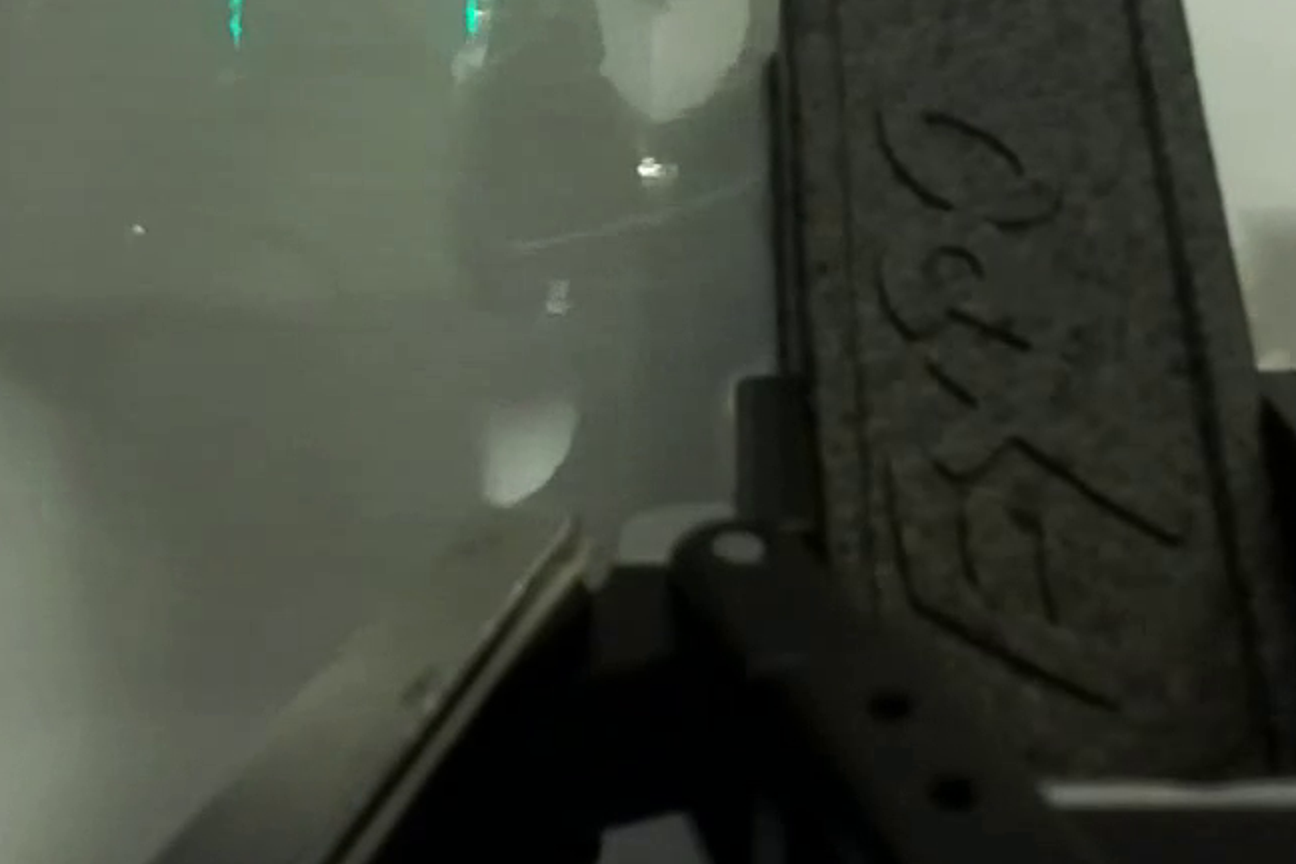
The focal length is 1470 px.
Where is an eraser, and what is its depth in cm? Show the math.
Pixel: (1011, 335)
Edge pixels: (811, 401), (1245, 322)
Size in the image = √((1245 − 811)² + (401 − 322)²) = 441 px
Physical size ≈ 4.7 cm
Distance from the camera = focal length × physical size ÷ size in the image = 1470 × 4.7 ÷ 441 = 15.7 cm
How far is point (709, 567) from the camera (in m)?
0.12
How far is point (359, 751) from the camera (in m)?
0.10
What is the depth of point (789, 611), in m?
0.11
